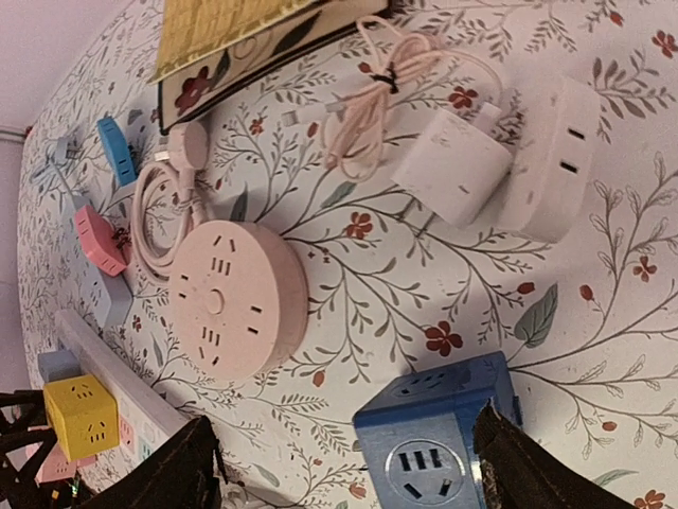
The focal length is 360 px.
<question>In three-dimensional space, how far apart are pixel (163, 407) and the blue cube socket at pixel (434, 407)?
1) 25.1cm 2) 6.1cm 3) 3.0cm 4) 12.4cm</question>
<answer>1) 25.1cm</answer>
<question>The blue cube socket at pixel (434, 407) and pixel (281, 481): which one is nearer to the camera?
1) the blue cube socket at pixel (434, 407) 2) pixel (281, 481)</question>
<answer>1) the blue cube socket at pixel (434, 407)</answer>
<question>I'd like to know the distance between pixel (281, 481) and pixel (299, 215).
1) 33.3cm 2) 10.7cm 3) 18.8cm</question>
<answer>3) 18.8cm</answer>
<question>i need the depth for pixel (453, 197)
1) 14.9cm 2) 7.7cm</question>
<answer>1) 14.9cm</answer>
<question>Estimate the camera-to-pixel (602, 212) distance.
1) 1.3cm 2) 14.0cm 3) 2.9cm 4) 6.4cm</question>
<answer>2) 14.0cm</answer>
